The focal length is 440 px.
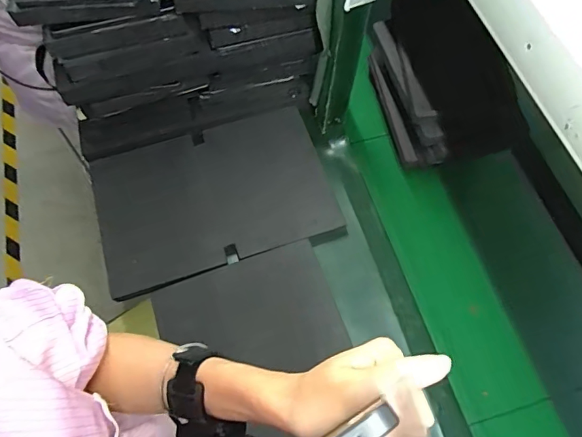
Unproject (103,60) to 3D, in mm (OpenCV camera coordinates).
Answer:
(-272, -229, 639)

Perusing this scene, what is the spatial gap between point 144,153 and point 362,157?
1.341 feet

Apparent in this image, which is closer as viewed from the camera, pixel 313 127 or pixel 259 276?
pixel 259 276

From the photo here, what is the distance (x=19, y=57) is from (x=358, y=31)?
0.942 metres

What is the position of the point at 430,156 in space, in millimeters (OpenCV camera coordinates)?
(223, -100, 705)

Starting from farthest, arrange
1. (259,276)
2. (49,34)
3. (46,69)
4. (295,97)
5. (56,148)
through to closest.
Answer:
(56,148) → (46,69) → (295,97) → (259,276) → (49,34)

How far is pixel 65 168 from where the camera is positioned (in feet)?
6.141

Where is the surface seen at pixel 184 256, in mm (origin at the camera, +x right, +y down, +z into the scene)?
(-179, 64, 735)

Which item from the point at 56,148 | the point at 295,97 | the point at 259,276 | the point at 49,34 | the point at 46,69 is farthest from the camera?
the point at 56,148

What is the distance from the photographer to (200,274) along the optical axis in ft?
2.314

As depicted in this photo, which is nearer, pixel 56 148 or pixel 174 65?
pixel 174 65

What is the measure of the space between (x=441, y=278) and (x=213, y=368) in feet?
1.793

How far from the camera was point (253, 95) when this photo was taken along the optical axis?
80.9cm

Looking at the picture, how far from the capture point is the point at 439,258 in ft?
2.568

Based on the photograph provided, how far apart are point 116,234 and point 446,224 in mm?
575

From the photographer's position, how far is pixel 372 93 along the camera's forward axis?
841mm

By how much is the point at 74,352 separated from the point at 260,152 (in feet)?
1.734

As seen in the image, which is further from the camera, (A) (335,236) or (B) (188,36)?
(A) (335,236)

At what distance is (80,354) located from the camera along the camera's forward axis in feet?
1.103

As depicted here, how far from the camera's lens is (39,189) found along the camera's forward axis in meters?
1.868

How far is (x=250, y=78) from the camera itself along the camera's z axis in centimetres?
76.3

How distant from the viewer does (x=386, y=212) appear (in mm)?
836

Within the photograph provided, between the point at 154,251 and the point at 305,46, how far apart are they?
1.361ft
